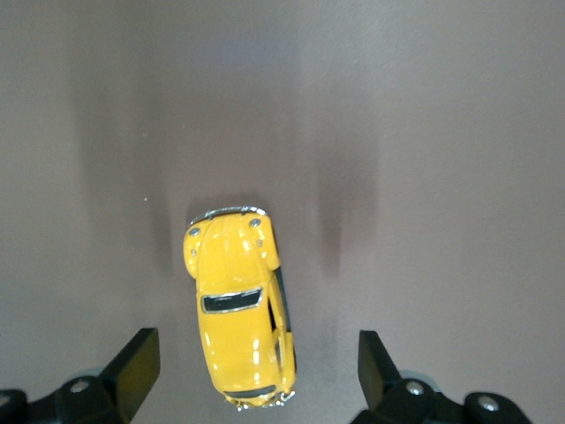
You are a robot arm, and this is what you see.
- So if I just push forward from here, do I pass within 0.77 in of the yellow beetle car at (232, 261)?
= Nope
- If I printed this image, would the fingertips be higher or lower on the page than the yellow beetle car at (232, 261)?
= Lower
